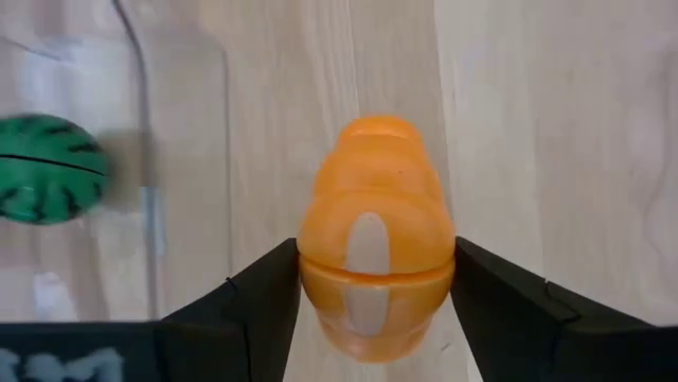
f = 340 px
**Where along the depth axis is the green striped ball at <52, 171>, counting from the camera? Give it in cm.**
17 cm.

